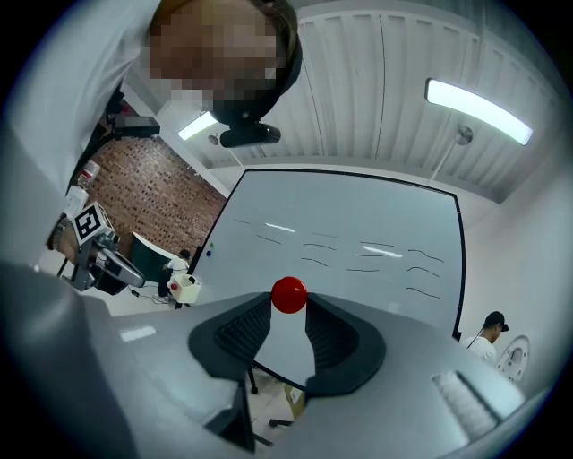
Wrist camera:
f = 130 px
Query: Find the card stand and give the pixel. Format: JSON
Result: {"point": null}
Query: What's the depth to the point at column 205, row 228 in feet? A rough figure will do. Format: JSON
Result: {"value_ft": 11}
